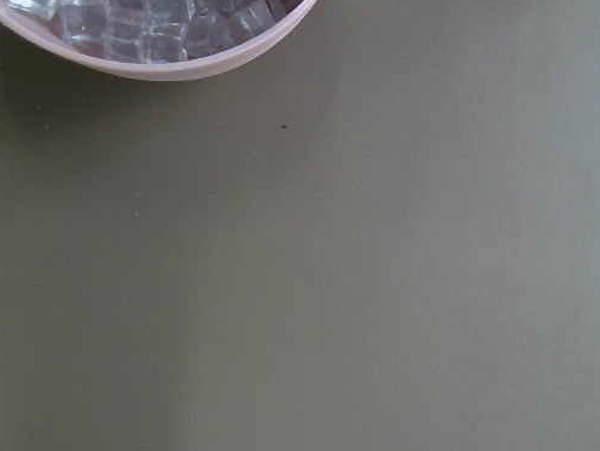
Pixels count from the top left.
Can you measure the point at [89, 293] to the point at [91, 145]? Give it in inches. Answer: 3.5 inches
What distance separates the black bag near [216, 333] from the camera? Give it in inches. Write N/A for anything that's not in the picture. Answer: N/A
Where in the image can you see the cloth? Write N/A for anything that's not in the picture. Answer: N/A
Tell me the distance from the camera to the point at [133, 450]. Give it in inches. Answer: 13.2 inches
